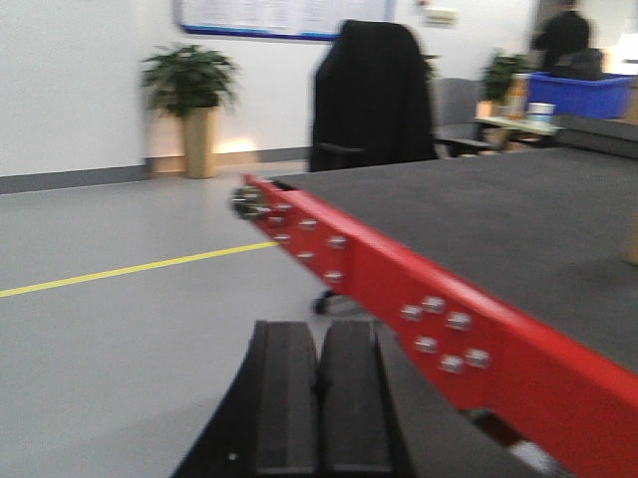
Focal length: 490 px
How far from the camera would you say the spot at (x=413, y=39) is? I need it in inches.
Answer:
73.2 inches
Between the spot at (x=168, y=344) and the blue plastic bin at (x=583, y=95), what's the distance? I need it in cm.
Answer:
173.1 centimeters
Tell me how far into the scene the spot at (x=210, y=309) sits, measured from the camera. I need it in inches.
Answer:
76.3 inches
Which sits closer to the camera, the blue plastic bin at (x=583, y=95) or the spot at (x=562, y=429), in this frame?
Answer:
The spot at (x=562, y=429)
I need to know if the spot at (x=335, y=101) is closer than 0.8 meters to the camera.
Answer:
No
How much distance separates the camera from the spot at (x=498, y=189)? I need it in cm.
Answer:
91.1 centimeters
